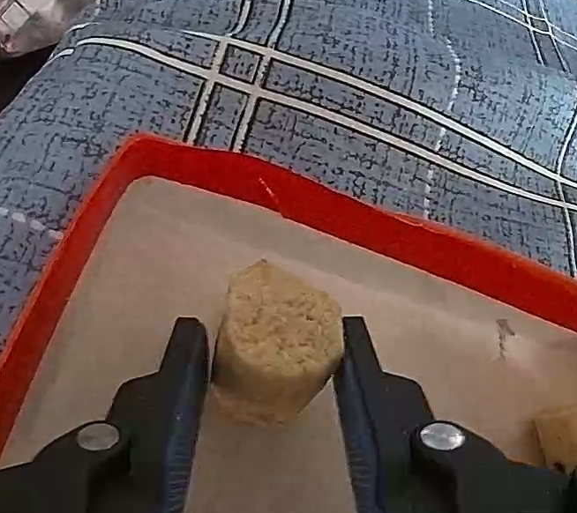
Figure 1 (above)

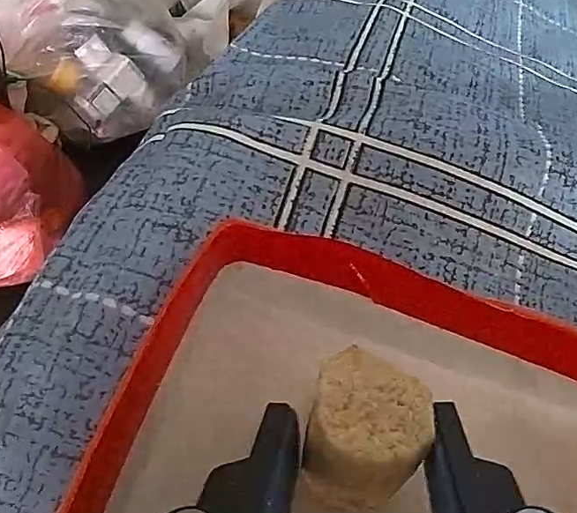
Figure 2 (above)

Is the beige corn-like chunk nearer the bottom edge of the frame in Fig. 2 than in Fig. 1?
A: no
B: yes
B
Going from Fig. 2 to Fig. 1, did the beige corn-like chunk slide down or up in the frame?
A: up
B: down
A
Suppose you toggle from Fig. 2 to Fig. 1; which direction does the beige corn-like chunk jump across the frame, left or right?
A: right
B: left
B
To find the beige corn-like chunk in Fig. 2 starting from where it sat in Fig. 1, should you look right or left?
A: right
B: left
A
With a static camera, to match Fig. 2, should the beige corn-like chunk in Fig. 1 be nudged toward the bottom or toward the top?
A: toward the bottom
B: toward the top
A
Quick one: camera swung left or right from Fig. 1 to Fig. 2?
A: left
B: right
A
